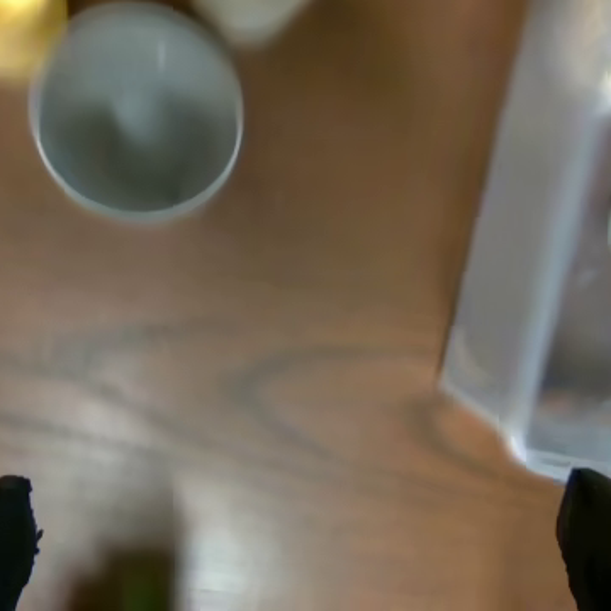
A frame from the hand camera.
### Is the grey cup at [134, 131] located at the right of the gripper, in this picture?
No.

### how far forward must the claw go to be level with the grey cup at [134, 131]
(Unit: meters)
The approach-axis offset between the TCP and the grey cup at [134, 131] is 0.222 meters.

